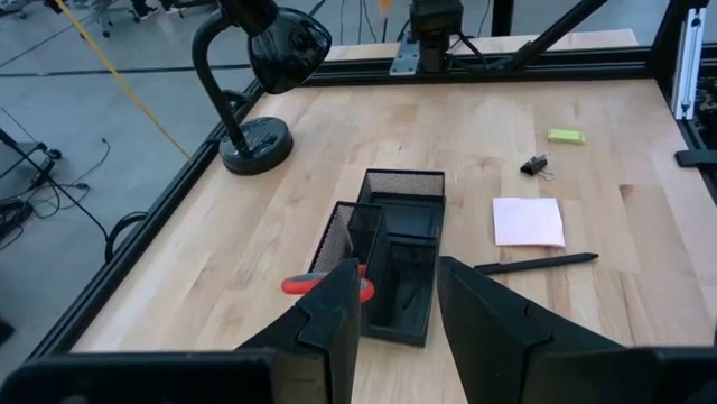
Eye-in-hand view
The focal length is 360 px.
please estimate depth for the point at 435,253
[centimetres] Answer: 41.5 centimetres.
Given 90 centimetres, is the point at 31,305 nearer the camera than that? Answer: Nope.
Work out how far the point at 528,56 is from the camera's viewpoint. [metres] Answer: 0.623 metres.
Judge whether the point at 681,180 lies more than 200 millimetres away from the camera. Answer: Yep.
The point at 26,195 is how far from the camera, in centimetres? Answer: 223.1 centimetres.
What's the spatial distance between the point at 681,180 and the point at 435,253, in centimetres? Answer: 32.3 centimetres.
